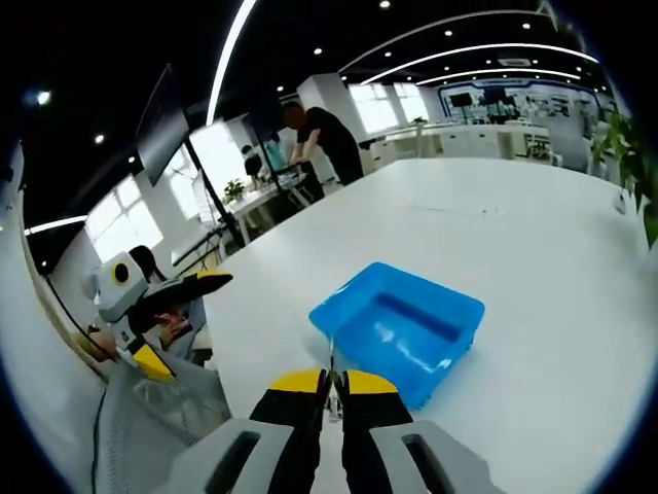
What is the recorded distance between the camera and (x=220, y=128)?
3264mm

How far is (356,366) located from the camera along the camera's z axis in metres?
0.232

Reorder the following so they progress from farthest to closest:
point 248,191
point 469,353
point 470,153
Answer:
point 248,191
point 470,153
point 469,353

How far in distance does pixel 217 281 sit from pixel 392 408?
245mm

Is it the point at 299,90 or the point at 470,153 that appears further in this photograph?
the point at 299,90

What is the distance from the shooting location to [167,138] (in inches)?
22.38

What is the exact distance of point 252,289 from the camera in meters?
0.481

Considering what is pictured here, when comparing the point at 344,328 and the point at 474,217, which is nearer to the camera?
the point at 344,328

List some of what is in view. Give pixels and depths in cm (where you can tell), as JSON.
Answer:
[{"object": "container", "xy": [401, 329], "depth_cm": 25.0}, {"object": "tweezers", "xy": [331, 384]}]

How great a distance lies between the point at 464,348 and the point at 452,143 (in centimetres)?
271.3

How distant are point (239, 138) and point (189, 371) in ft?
14.895

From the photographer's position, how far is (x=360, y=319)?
289 mm

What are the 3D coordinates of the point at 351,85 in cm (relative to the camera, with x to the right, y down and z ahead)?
(47.0, -432.9, 393.4)

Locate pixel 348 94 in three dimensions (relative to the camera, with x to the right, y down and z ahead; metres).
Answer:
(0.320, -3.346, 3.295)

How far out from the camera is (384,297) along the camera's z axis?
30.1cm

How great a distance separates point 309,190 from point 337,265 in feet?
7.814

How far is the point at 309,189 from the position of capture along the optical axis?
2.605 meters

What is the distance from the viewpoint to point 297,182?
6.975 feet
